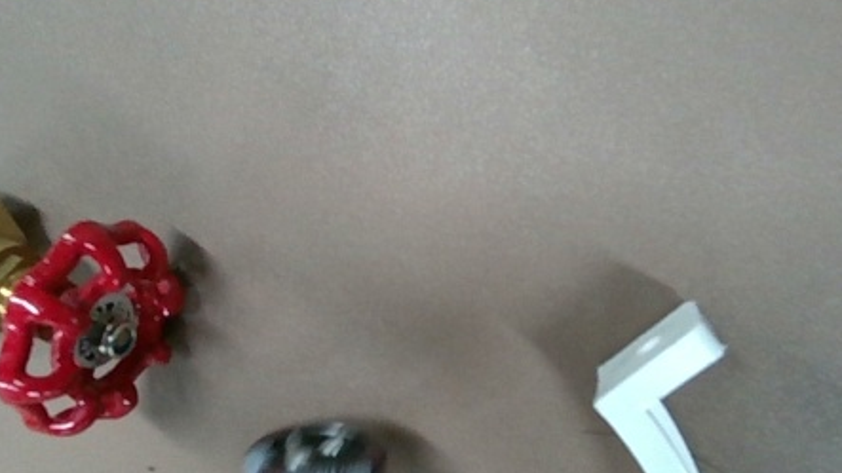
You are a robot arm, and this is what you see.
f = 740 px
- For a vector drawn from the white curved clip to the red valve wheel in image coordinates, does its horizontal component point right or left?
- Left.
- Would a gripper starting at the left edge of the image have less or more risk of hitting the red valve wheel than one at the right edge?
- More.
